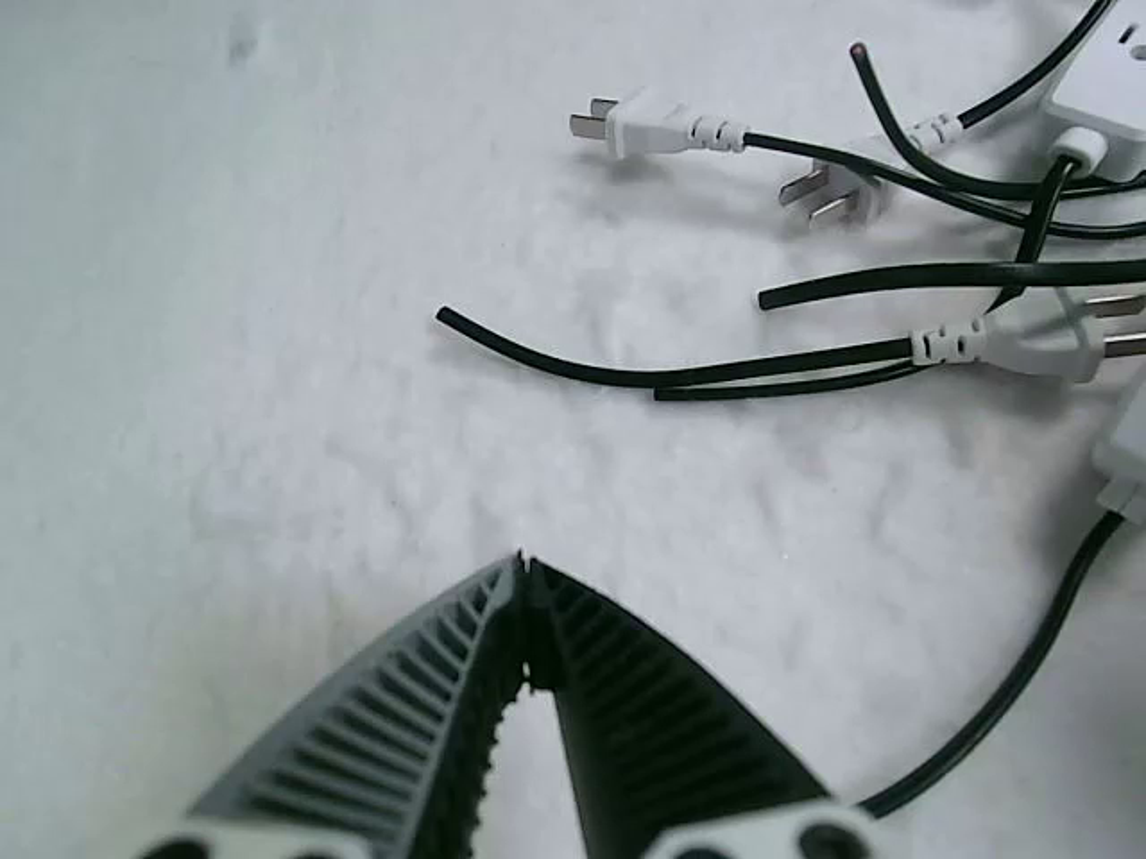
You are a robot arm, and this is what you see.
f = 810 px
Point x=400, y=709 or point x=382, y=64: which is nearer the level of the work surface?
point x=382, y=64
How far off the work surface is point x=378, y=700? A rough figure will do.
10 cm
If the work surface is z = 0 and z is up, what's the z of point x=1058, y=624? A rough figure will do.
0 cm
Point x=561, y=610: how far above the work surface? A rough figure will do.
7 cm
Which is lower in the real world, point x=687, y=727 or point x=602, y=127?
point x=602, y=127
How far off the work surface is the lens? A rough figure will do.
19 cm
